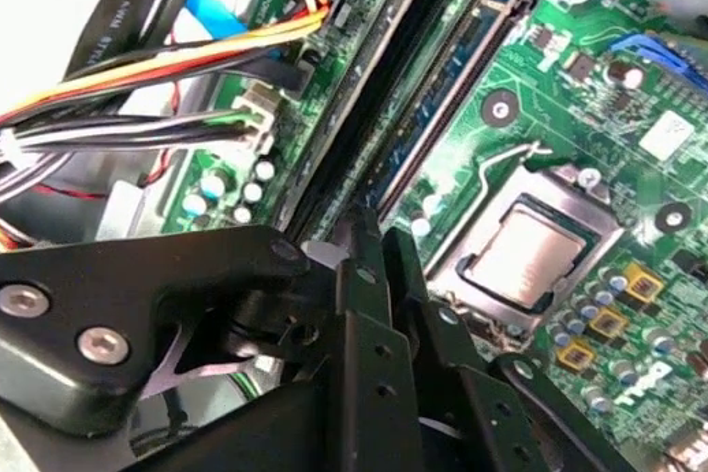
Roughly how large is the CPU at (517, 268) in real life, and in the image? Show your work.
Real size ≈ 3.4 cm
Endpoints: (498, 298), (549, 219)
Size in the image = √((549 − 498)² + (298 − 219)²) = 94 px
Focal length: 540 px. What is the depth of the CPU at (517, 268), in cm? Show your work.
Distance from the camera = focal length × real size ÷ size in the image = 540 × 3.4 ÷ 94 = 19.5 cm
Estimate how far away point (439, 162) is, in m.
0.180
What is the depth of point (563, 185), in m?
0.178
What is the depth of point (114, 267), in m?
0.088
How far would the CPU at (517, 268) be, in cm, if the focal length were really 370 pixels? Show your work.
Distance from the camera = focal length × real size ÷ size in the image = 370 × 3.4 ÷ 94 = 13.4 cm
